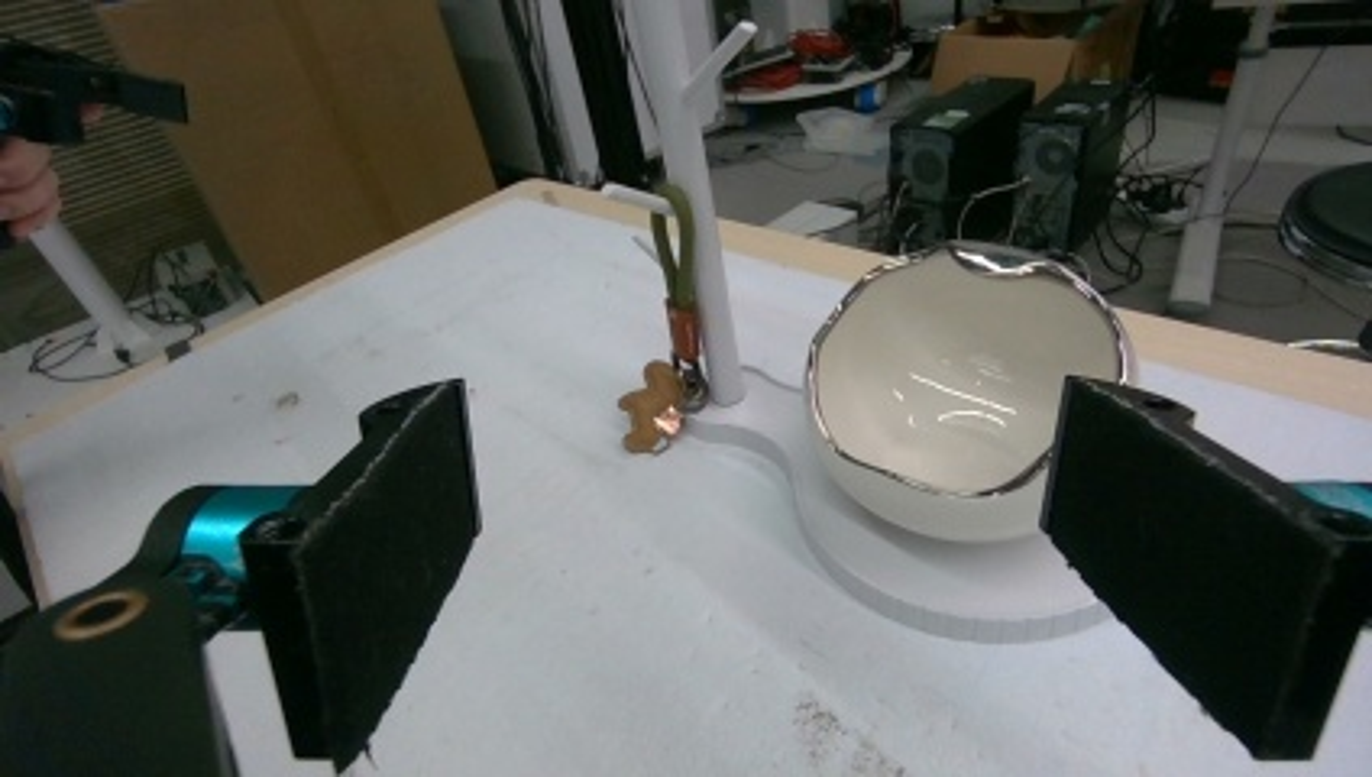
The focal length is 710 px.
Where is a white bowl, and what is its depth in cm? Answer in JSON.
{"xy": [956, 338], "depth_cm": 32.9}
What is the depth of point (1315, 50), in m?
1.544
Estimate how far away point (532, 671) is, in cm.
31.1
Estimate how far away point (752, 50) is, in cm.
296.4
